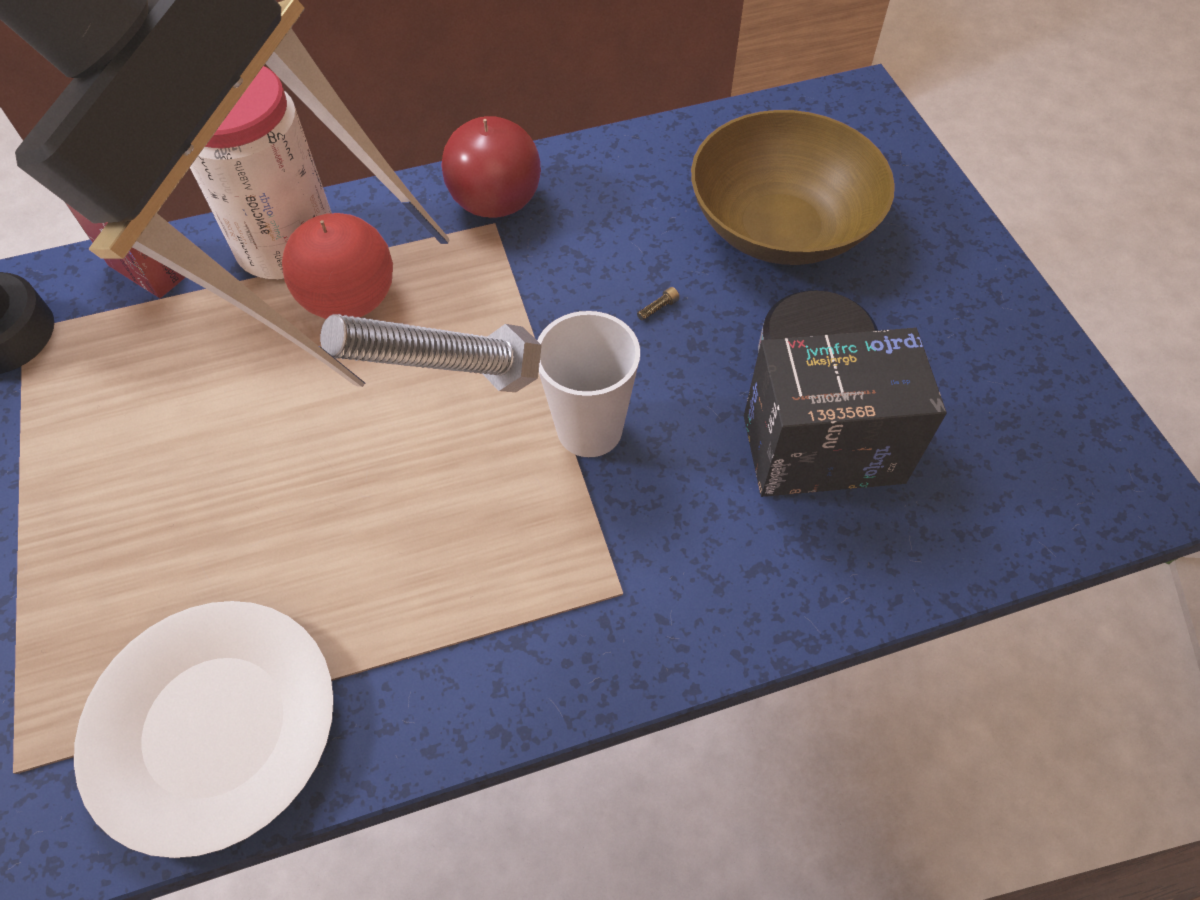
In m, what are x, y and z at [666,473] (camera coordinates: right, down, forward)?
(0.047, 0.017, 0.646)

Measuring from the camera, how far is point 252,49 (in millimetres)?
347

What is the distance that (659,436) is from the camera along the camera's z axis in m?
0.662

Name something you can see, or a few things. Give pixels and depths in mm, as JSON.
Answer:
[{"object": "plate", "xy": [203, 729], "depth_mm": 548}, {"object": "cup", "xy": [588, 366], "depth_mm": 638}]

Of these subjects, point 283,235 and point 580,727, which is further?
point 283,235

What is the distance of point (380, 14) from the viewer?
1025 mm

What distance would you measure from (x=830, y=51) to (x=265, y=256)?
5.459 ft

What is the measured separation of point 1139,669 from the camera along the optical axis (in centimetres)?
151.3

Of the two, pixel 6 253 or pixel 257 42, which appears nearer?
pixel 257 42

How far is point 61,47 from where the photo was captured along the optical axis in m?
0.305

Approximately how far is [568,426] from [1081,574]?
0.353 m

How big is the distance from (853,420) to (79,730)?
49.6 centimetres

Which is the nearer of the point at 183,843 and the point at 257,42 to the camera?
the point at 257,42

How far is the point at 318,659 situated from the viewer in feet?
1.831

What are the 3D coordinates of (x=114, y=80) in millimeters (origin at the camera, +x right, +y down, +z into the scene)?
(-165, -126, 312)

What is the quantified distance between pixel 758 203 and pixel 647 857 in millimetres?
1014

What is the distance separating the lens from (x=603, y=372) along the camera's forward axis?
0.640 metres

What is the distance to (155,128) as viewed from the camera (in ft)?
1.062
